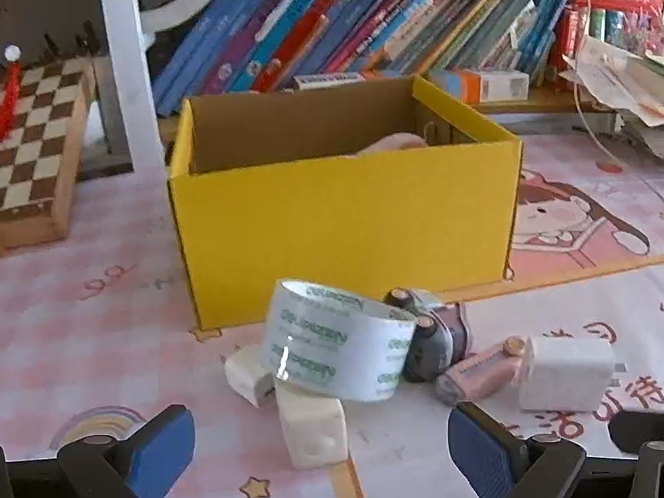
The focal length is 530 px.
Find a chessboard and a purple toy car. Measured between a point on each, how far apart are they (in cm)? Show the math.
Chessboard: at (22, 159), depth ≈ 50.2 cm
Purple toy car: at (431, 332), depth ≈ 30.1 cm
Difference in the image plane ≈ 42.8 cm
Depth difference = 50.2 - 30.1 = 20.1 cm
Total distance = √(difference in the image plane² + depth difference²) = √(42.8² + 20.1²) = 47.3 cm
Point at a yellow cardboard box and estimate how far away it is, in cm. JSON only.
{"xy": [343, 215], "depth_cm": 34.0}
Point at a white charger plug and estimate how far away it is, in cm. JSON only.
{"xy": [565, 374], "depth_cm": 27.2}
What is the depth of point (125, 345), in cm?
36.3
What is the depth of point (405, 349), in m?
0.283
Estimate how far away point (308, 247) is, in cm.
35.0
